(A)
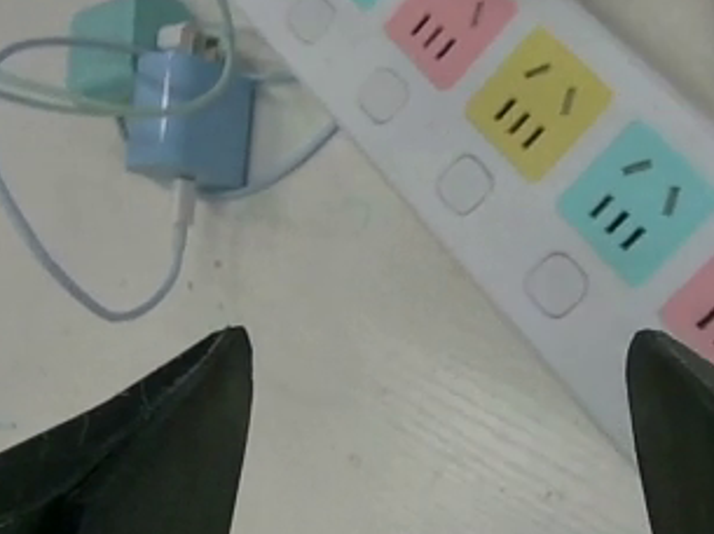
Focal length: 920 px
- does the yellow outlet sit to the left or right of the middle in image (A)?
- right
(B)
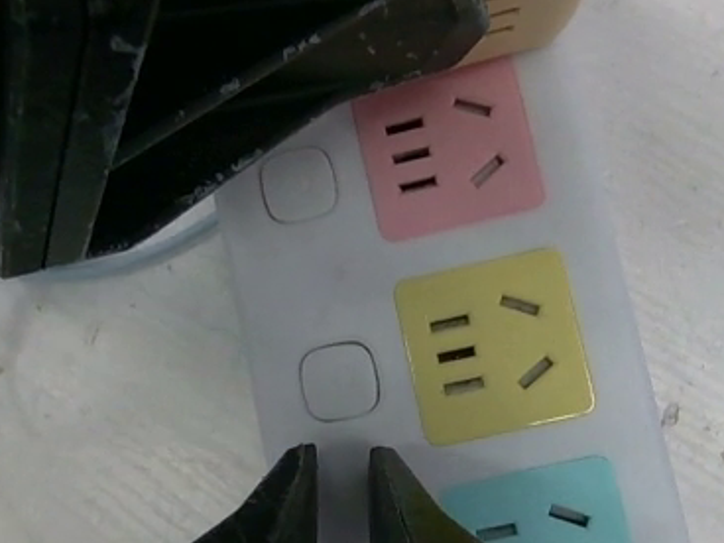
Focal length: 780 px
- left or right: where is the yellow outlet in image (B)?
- right
